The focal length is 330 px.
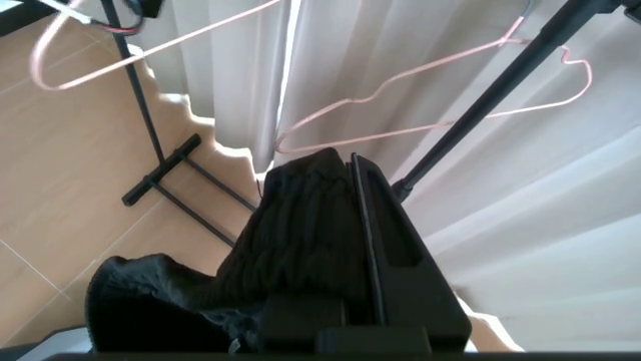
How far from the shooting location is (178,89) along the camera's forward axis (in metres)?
1.446

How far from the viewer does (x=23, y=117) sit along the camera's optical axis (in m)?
1.290

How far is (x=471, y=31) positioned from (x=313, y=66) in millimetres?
391

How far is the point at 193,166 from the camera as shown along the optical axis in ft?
4.446

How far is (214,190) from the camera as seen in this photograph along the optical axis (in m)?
1.342

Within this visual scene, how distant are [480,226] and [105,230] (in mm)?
1262

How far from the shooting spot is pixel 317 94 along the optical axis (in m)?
0.929

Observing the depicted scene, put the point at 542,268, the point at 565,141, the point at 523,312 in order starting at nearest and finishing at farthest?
the point at 565,141 → the point at 542,268 → the point at 523,312

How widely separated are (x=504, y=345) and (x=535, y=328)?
212mm

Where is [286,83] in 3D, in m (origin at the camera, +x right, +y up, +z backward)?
(-0.089, 0.270, -0.921)

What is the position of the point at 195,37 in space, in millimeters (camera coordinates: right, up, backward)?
(-387, 447, -1027)

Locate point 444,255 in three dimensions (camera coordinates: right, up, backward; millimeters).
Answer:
(451, -272, -1172)

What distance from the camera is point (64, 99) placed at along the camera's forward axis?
137.2 centimetres

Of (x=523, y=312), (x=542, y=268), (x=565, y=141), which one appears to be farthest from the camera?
(x=523, y=312)

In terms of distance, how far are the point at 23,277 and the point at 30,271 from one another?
0.023 m

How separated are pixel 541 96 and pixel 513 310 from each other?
0.876 m

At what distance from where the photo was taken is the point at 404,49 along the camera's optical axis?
67.1 centimetres

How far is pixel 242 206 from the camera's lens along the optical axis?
1.336 meters

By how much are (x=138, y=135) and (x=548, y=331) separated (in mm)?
1720

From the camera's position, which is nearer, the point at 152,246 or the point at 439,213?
the point at 439,213

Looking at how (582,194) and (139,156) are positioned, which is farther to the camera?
(139,156)

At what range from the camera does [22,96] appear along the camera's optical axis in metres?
1.329
